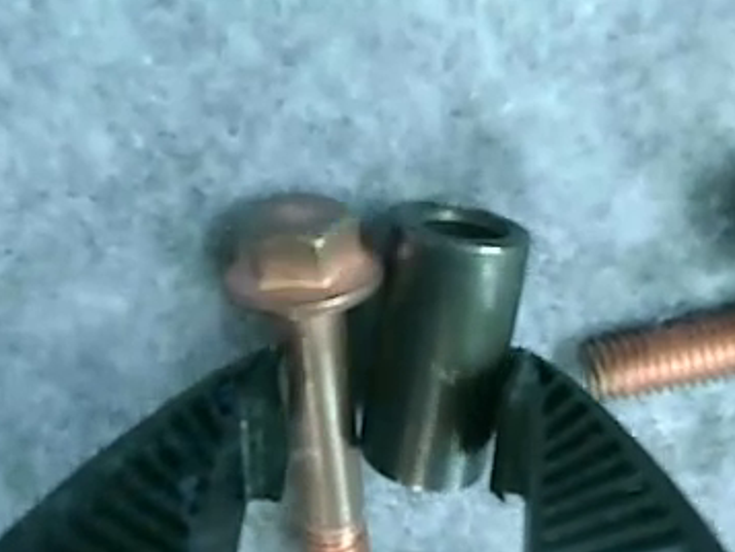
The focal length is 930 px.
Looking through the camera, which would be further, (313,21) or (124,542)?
(313,21)

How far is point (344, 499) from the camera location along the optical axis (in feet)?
0.427

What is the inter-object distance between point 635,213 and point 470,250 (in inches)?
1.22

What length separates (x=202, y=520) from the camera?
0.316 ft

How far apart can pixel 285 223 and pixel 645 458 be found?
0.050 meters

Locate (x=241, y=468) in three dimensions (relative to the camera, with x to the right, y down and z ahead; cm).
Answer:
(-1.5, 2.3, 11.2)

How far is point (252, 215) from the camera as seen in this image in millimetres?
120

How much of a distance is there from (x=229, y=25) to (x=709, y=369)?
78 millimetres

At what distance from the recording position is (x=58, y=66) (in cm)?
11.3

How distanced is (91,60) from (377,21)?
1.41 inches

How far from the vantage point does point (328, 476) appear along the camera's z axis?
126 mm

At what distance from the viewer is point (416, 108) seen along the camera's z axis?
118mm

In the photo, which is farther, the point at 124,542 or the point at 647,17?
the point at 647,17

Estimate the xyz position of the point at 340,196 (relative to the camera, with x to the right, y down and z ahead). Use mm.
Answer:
(-4, -10, 122)

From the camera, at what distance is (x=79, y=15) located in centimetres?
11.1

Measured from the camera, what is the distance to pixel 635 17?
0.115 m

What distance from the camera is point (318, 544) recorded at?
5.27 inches

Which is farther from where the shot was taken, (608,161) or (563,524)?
(608,161)

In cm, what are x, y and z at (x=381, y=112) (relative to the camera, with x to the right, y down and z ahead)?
(0.2, -2.1, 11.8)

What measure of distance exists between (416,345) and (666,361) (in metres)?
0.037
